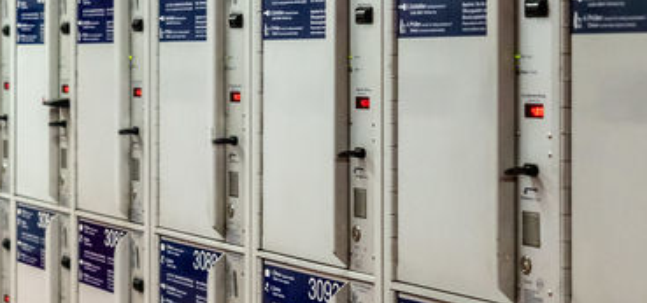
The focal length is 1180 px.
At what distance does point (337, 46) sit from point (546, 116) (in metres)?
0.87

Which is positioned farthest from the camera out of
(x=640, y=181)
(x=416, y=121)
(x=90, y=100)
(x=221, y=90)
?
(x=90, y=100)

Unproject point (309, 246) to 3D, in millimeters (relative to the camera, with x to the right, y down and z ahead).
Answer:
(-48, 321, 4011)

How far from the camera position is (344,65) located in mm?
3852

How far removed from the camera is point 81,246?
5.40 metres

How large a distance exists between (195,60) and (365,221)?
3.72 ft

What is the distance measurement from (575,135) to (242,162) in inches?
61.4

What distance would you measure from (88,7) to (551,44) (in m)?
2.67

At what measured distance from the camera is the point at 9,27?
5.93 meters

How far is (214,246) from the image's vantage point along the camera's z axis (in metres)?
4.50

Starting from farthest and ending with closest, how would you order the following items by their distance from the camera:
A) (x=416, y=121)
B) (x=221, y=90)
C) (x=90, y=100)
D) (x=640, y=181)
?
(x=90, y=100)
(x=221, y=90)
(x=416, y=121)
(x=640, y=181)

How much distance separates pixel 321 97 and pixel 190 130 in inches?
34.9

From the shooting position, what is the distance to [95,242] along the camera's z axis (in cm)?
528

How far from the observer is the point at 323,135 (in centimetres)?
391

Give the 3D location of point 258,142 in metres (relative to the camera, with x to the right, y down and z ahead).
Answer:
(-0.23, -0.03, 4.25)

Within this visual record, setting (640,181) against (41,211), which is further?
(41,211)

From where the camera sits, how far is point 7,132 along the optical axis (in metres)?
6.04

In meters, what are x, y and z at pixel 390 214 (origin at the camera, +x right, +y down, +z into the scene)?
(0.21, 0.20, 3.69)

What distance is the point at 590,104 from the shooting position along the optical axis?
3.08 metres

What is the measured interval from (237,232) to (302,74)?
73 cm

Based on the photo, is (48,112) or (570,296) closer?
(570,296)

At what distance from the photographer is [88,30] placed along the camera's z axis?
5.25 meters
